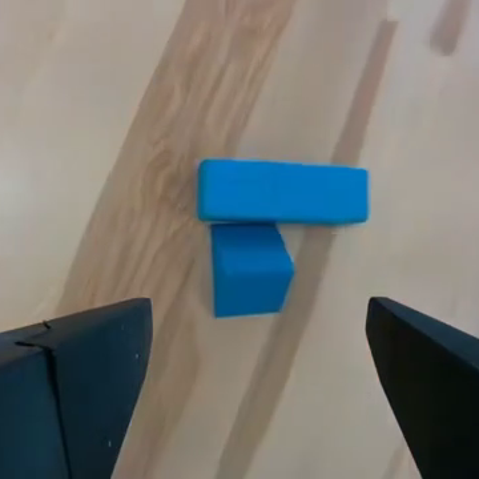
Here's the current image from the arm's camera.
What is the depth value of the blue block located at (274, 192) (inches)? 7.3 in.
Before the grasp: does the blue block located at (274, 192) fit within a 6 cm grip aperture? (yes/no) Yes.
